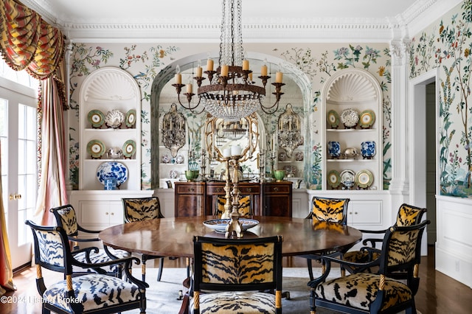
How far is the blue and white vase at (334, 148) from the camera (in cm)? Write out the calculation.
Endpoints: (333, 141), (333, 158)
True size ~ 24.6 cm
Size in the image = 158 - 141 = 17 px
Focal length ~ 400 px
Distance from the camera = focal length * true size / size in the image = 400 * 24.6 / 17 = 578.8 cm
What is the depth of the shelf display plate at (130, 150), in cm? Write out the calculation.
Endpoints: (129, 139), (129, 159)
True size ~ 27.2 cm
Size in the image = 159 - 139 = 20 px
Distance from the camera = focal length * true size / size in the image = 400 * 27.2 / 20 = 544.0 cm
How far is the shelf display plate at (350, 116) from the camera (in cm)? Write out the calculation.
Endpoints: (349, 108), (349, 128)
True size ~ 28.8 cm
Size in the image = 128 - 108 = 20 px
Distance from the camera = focal length * true size / size in the image = 400 * 28.8 / 20 = 576.0 cm
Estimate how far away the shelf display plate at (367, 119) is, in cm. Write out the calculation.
Endpoints: (367, 109), (367, 128)
True size ~ 26.9 cm
Size in the image = 128 - 109 = 19 px
Distance from the camera = focal length * true size / size in the image = 400 * 26.9 / 19 = 566.3 cm
